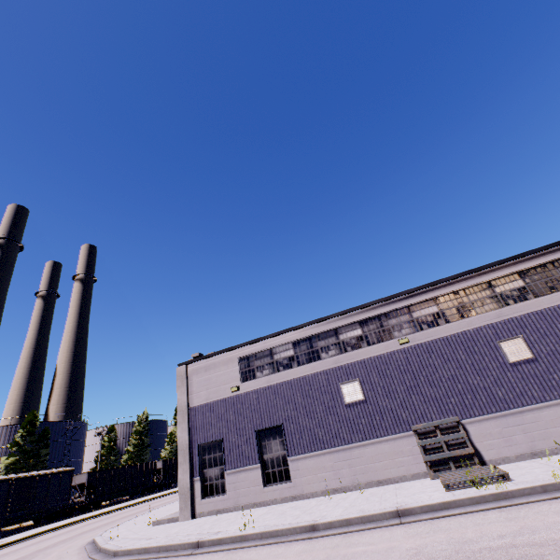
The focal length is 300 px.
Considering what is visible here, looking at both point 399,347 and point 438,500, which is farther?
point 399,347

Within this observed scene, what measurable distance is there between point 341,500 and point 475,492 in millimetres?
5112

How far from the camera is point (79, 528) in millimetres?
24265

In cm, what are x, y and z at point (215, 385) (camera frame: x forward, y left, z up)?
(1752, 378, -620)

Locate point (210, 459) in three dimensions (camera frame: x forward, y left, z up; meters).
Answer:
(16.04, 3.70, -9.65)

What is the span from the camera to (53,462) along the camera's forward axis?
48926mm

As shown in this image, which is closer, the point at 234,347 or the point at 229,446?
the point at 229,446

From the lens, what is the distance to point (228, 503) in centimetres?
1473

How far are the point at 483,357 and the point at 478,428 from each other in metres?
3.00

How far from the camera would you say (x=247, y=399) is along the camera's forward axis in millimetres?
16439

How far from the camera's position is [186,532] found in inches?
480

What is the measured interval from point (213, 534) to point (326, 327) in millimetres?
9939

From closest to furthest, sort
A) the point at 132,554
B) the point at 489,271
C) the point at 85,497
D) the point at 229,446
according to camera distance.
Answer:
1. the point at 132,554
2. the point at 489,271
3. the point at 229,446
4. the point at 85,497

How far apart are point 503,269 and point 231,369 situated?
597 inches

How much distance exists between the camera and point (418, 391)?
44.8ft

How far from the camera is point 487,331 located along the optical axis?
13.6 m

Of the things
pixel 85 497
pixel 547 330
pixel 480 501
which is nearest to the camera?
pixel 480 501

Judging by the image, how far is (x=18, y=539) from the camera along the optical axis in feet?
78.6

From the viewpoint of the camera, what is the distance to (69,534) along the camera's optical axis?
73.4ft

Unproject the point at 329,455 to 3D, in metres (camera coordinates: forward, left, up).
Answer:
(13.95, -2.33, -8.19)

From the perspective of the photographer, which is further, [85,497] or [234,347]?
[85,497]

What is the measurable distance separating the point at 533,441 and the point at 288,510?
9953mm

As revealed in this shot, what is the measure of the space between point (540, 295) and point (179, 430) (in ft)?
64.0
